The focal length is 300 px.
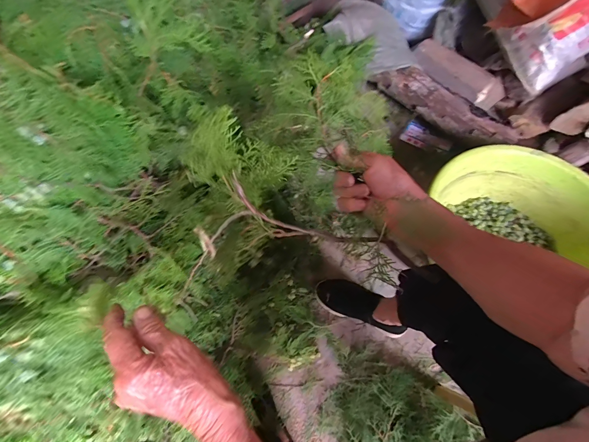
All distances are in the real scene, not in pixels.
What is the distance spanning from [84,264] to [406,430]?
713 mm

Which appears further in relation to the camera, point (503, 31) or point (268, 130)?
point (503, 31)

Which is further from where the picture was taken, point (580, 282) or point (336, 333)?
point (336, 333)

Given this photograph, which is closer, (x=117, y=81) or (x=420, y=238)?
(x=420, y=238)

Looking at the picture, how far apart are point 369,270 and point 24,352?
0.698 m

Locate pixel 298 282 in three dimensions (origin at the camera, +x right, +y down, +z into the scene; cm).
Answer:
(1.1, 16.4, 80.2)

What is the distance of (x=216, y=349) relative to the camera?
705 mm

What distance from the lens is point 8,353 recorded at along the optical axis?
38.6 cm

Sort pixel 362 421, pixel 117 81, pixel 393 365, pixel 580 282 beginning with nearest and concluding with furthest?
pixel 580 282
pixel 117 81
pixel 362 421
pixel 393 365

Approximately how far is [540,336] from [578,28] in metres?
0.777

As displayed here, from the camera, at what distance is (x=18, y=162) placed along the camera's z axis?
16.47 inches

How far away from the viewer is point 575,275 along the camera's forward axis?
295 millimetres

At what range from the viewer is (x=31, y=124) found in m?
0.413

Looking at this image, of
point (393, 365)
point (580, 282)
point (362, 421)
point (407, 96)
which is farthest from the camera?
point (407, 96)

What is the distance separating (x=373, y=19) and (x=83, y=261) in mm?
1050

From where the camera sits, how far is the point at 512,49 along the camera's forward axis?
0.816 m

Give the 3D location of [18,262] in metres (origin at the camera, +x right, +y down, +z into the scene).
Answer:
(-0.405, 0.061, 0.444)

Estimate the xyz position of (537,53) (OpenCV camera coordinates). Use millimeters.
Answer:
(593, -410, 741)

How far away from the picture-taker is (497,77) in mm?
877

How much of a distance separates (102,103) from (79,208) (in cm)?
17.4

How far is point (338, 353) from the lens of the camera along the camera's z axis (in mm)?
740

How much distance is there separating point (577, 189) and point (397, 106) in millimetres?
552

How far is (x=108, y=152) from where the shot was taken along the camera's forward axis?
463 mm
